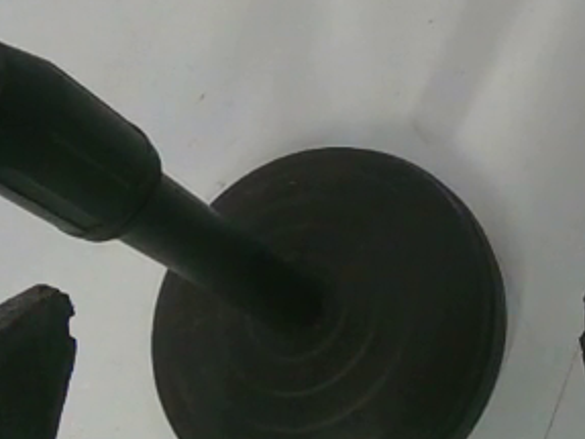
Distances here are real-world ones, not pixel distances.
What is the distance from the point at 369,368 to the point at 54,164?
11.2 centimetres

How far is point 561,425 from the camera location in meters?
0.23

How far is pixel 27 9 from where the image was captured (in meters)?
0.39

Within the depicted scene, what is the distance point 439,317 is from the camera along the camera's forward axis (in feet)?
0.78

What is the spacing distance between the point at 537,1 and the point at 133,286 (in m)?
0.16

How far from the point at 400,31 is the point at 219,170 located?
7.8 centimetres

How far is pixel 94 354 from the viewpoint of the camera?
0.990ft

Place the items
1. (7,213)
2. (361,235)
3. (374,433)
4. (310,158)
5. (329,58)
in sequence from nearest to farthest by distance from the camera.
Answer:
1. (374,433)
2. (361,235)
3. (310,158)
4. (329,58)
5. (7,213)

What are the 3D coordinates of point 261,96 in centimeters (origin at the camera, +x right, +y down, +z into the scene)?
(-1.1, -4.3, 31.0)

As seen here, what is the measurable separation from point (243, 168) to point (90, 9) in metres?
0.12

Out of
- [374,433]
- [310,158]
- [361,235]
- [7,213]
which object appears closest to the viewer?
[374,433]

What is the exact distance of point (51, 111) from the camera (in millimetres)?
161

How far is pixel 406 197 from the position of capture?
10.16 inches

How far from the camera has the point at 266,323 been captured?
0.809 ft

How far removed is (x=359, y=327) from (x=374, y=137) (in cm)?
6.9

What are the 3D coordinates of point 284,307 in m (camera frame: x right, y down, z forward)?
(-0.002, 0.024, 0.241)

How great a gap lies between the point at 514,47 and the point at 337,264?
9.0cm

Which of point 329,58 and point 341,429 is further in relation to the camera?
point 329,58

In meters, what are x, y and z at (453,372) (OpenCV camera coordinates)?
(0.043, 0.041, 0.233)

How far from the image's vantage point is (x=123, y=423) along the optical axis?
287mm

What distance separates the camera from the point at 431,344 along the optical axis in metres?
0.24

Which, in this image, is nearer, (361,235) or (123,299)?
(361,235)

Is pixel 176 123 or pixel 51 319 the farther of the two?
pixel 176 123
